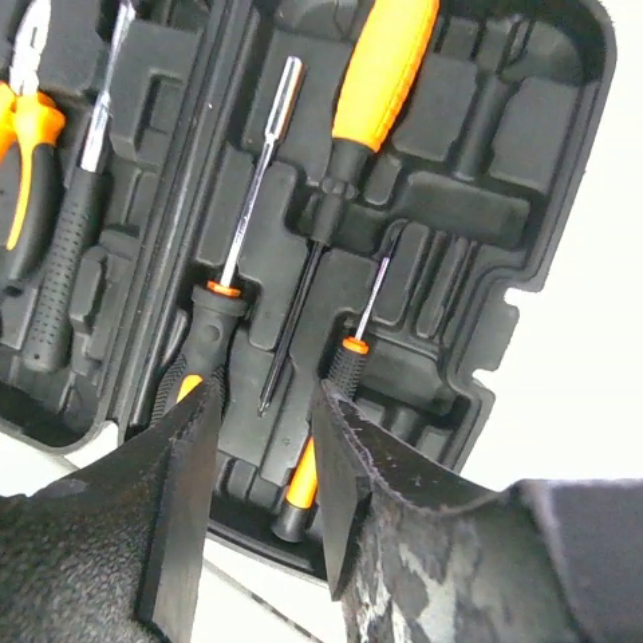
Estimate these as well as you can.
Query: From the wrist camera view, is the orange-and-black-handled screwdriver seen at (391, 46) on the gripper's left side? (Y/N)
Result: N.
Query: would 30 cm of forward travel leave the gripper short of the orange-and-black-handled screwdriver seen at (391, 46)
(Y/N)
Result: N.
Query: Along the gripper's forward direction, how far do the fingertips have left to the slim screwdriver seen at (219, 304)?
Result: About 6.9 cm.
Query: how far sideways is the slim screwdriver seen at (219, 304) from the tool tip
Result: 2.0 cm left.
